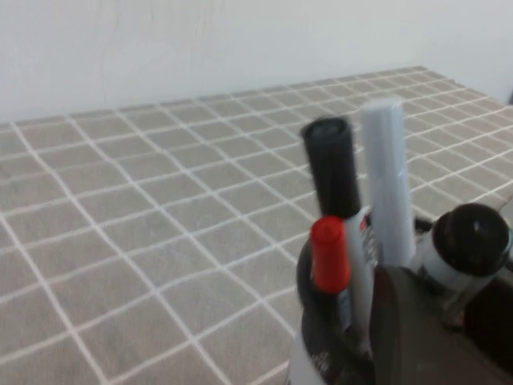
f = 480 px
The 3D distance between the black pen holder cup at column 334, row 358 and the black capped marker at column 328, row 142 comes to 6.2 cm.
